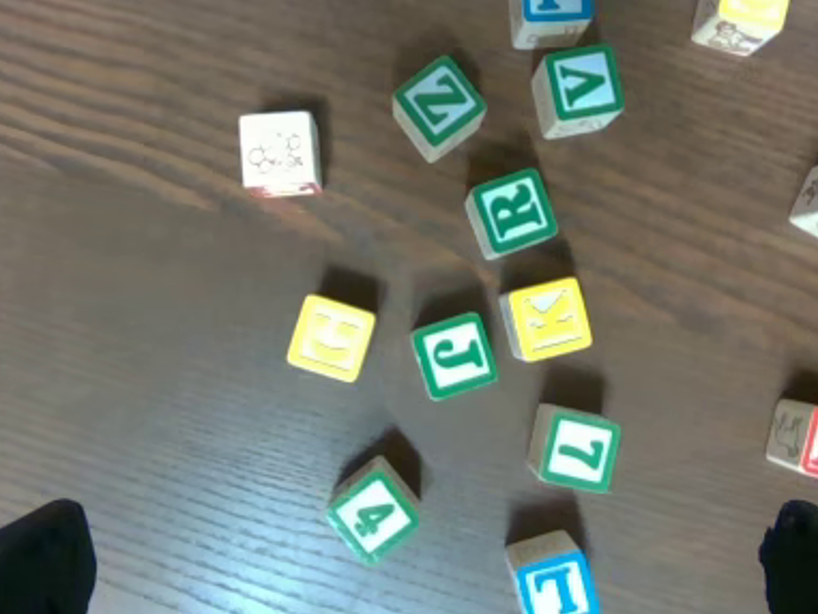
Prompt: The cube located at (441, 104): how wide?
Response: 3.4 cm

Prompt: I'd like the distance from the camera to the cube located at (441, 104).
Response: 29.3 cm

